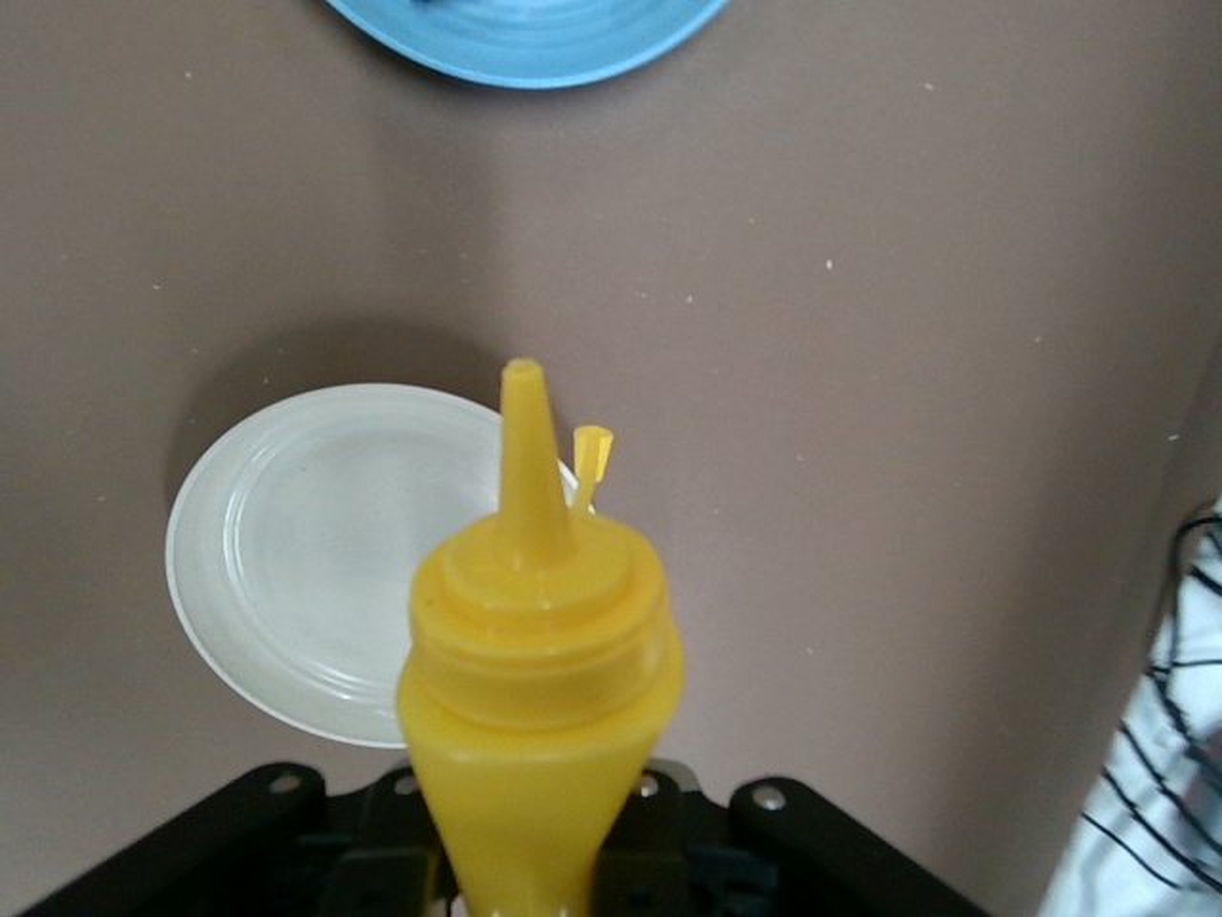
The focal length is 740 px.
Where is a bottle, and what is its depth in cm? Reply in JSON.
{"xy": [543, 669], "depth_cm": 9.7}
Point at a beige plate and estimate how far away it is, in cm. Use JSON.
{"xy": [304, 553], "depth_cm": 35.2}
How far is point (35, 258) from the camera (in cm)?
28.2
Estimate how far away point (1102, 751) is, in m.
0.507
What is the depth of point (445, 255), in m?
0.302
